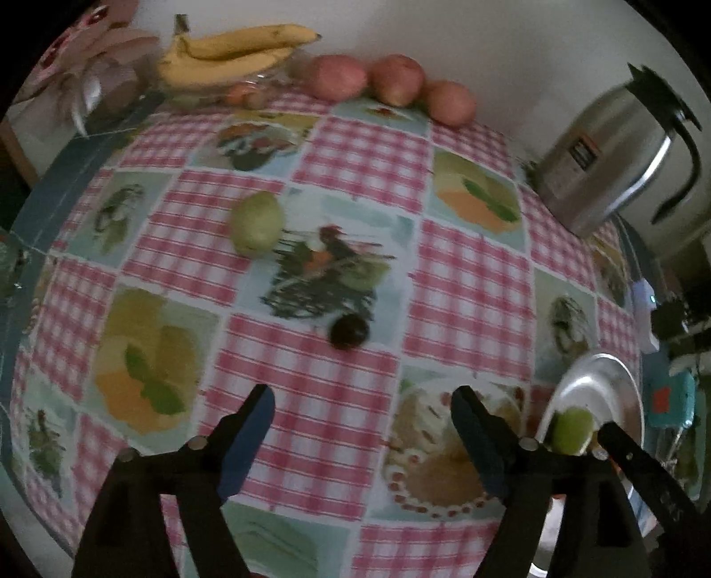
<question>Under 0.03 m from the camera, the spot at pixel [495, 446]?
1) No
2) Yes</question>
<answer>1</answer>
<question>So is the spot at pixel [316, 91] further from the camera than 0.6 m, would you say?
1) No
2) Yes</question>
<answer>1</answer>
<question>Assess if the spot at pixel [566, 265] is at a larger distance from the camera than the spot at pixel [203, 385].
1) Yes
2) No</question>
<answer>1</answer>
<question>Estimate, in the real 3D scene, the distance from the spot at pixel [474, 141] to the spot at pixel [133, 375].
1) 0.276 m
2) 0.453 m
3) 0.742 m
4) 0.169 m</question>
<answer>2</answer>
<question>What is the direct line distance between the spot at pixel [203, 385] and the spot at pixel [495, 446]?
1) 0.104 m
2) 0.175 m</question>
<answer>2</answer>
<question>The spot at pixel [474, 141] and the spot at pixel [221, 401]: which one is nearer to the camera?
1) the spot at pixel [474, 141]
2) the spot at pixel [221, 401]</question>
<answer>2</answer>
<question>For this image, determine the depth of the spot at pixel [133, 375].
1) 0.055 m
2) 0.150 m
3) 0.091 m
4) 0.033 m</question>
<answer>2</answer>
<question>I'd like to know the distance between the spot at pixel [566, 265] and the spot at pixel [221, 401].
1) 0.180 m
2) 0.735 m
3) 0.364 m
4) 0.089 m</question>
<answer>3</answer>
